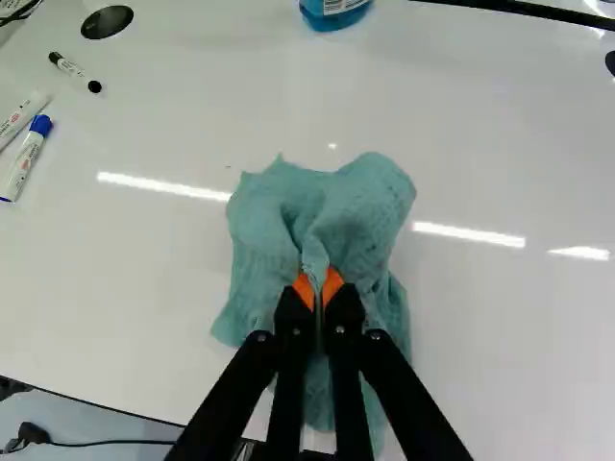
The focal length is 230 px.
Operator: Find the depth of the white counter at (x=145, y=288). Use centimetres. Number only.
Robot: 22.4
